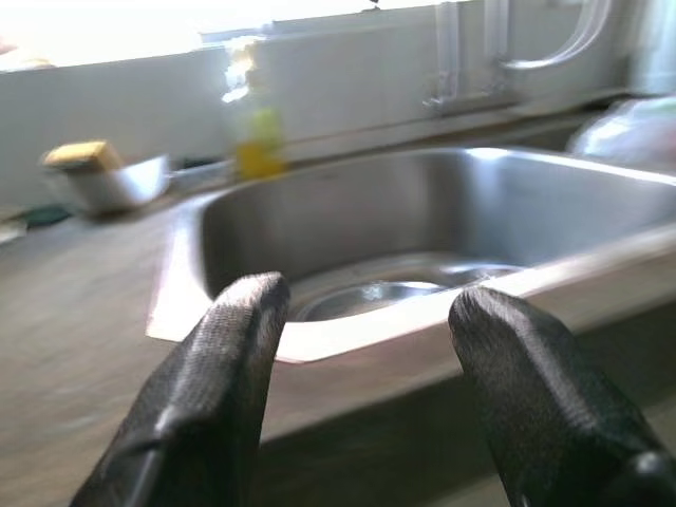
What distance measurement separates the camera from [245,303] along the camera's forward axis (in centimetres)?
8.2

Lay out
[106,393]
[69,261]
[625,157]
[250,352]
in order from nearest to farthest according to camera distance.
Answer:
[250,352] < [106,393] < [69,261] < [625,157]

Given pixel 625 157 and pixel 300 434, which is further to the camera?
pixel 625 157

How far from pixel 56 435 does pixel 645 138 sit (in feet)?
1.870

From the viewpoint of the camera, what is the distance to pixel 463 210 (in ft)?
2.200

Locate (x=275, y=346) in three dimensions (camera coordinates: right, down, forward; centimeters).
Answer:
(-1.5, 2.1, 9.4)

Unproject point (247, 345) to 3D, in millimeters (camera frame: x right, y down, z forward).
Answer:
(-16, 16, 70)

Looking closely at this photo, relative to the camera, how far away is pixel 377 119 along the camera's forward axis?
2.396 feet

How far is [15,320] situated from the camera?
291 millimetres

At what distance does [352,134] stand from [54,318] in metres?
0.544

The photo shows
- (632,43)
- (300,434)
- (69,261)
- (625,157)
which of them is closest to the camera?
(300,434)

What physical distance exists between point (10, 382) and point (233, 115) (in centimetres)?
46.9

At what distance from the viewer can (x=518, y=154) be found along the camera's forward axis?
58.8cm

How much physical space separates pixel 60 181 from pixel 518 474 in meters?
0.599

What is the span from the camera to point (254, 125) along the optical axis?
0.605 m

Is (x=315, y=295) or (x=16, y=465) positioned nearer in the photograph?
(x=16, y=465)

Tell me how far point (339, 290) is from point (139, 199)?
288 millimetres

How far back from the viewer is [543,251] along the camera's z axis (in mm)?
571

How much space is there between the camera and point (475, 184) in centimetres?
64.9

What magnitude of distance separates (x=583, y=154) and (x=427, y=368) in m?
0.451

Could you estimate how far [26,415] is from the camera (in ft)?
0.636

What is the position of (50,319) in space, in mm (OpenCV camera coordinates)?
(-197, 47, 285)

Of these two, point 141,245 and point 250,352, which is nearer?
point 250,352
